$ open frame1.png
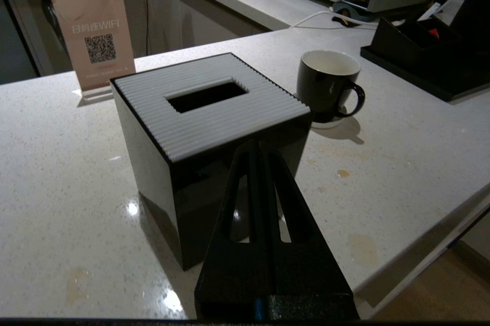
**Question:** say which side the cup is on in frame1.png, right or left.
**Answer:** right

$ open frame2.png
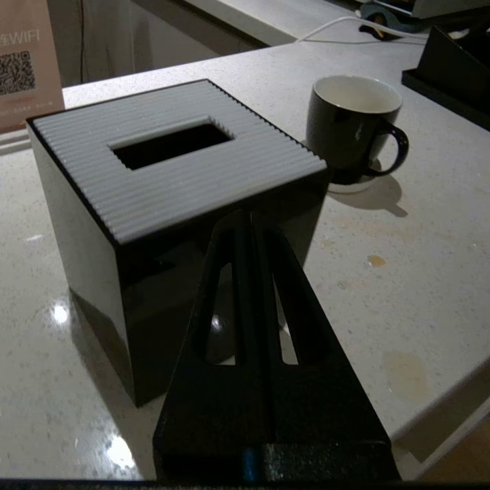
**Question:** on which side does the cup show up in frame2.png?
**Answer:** right

